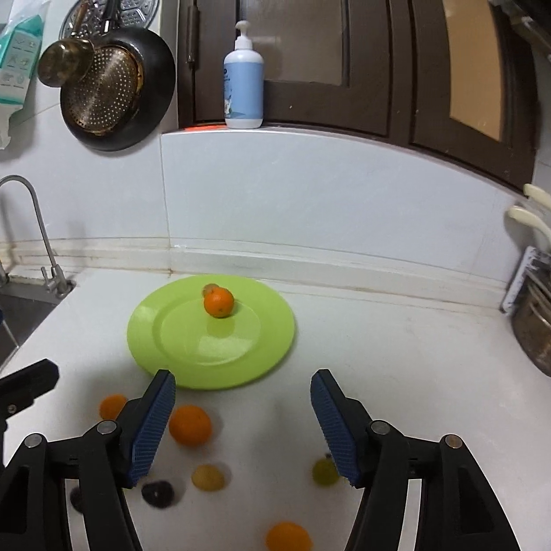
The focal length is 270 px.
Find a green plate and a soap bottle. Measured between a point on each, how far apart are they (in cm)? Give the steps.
Green plate: pixel (208, 352), depth ≈ 32.2 cm
Soap bottle: pixel (238, 101), depth ≈ 31.4 cm
Offset in the image plane ≈ 35.3 cm
Depth offset = 32.2 - 31.4 = 0.8 cm
Straight-line distance = sqrt(offset in the image plane^2 + depth offset^2) = sqrt(35.3^2 + 0.8^2) = 35.3 cm
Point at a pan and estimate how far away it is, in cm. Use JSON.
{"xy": [113, 107], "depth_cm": 28.9}
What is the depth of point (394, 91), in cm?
29.3
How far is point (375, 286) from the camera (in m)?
0.431
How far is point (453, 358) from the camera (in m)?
0.306
